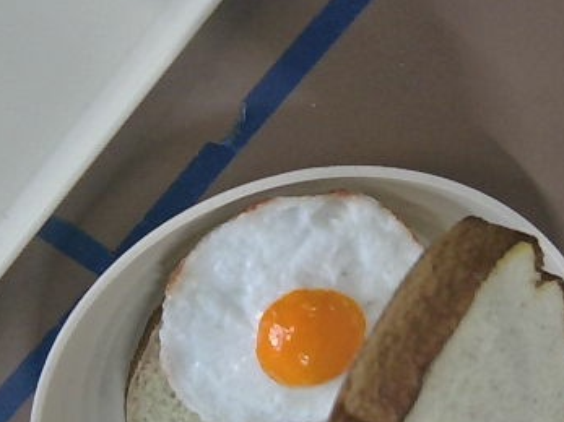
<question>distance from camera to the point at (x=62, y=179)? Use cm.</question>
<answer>23.1</answer>
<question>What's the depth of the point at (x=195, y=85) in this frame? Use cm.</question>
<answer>23.3</answer>
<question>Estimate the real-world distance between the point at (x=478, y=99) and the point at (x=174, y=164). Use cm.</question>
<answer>10.1</answer>
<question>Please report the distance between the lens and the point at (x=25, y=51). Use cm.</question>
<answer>22.1</answer>
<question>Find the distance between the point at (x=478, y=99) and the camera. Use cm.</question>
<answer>24.7</answer>
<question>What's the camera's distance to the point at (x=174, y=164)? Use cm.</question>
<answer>24.0</answer>
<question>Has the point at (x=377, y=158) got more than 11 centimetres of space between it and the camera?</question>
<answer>Yes.</answer>
